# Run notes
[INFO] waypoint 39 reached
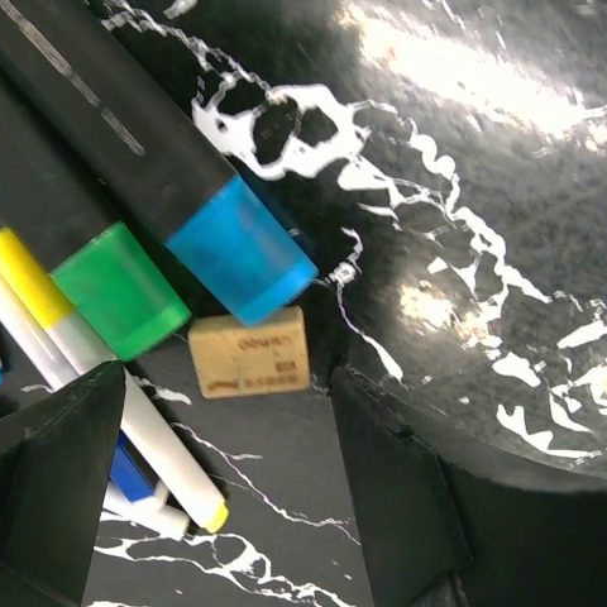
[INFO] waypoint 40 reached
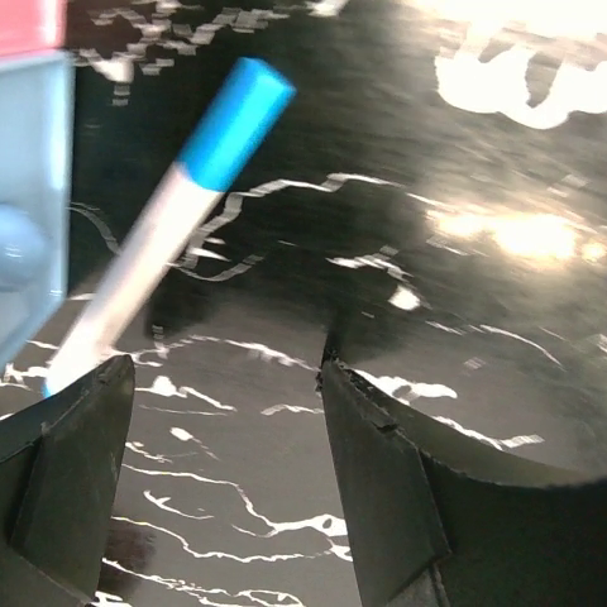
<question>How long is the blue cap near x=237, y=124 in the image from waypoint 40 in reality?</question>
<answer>I'd put the blue cap near x=237, y=124 in the image from waypoint 40 at 3 centimetres.</answer>
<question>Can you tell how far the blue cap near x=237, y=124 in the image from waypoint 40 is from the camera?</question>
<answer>Depth: 11 centimetres.</answer>
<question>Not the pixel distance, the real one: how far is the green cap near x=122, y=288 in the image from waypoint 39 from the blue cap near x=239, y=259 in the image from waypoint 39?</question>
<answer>I'd say 3 centimetres.</answer>
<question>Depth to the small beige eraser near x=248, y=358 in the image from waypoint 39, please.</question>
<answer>Estimated at 14 centimetres.</answer>
